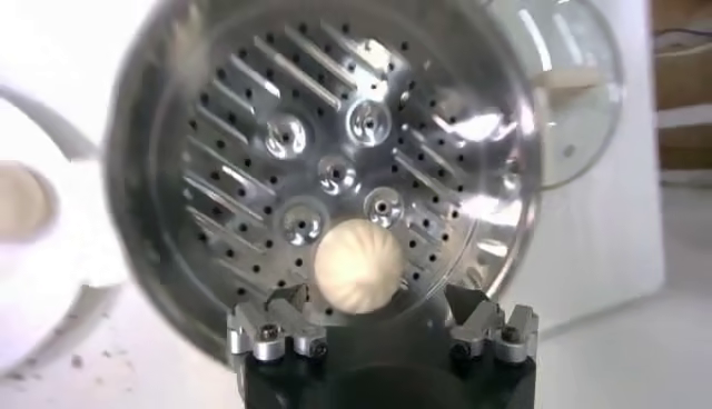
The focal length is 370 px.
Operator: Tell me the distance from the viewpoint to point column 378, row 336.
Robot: about 0.160 m
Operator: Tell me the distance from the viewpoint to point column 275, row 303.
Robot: about 0.176 m
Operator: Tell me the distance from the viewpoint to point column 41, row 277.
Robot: about 0.396 m
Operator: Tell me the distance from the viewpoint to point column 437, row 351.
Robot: about 0.148 m
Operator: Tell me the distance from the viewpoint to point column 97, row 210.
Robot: about 0.394 m
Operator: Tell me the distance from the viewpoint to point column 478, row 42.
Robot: about 0.288 m
